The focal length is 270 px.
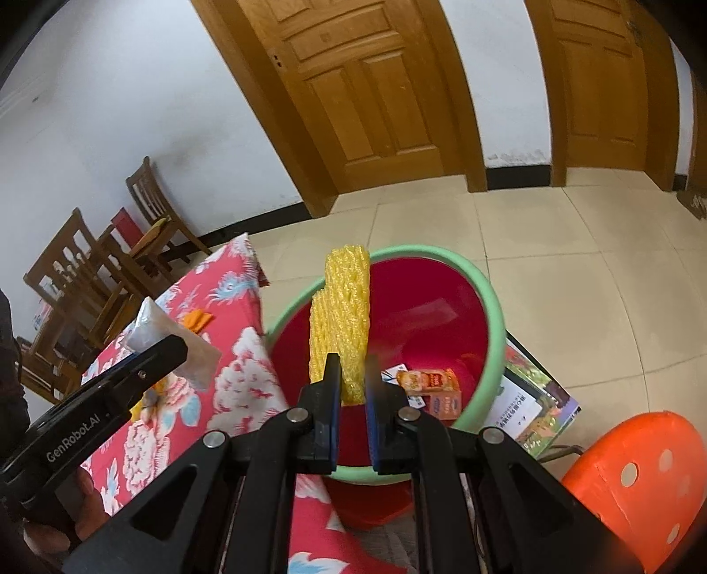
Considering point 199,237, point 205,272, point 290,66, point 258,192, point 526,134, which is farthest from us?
point 199,237

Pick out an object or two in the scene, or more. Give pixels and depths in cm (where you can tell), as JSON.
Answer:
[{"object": "orange stool", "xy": [636, 473]}, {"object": "yellow foam fruit net", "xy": [340, 318]}, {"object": "printed sheet", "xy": [530, 397], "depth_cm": 33.3}, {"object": "tiled floor", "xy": [553, 247], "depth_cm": 80.6}]

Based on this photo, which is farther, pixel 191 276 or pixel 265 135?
pixel 265 135

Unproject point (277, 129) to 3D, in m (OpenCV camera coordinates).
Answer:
(-0.363, -0.807, 1.133)

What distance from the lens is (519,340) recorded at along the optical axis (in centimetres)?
67.0

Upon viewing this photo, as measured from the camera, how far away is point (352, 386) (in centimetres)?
12.1

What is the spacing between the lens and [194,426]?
21.1 centimetres

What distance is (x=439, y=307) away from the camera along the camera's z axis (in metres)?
0.320

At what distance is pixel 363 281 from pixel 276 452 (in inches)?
3.62

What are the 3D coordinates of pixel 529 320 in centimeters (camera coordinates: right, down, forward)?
(53.9, 8.3, 69.2)

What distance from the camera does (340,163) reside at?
1455mm

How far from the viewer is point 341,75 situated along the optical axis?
1.031m

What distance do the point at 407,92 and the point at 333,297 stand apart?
1364 mm

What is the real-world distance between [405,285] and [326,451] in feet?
0.895

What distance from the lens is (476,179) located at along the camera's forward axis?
1121 mm

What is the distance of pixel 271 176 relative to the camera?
138.5 cm

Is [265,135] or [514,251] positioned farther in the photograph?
[265,135]

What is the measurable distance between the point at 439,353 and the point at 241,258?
13.62 inches
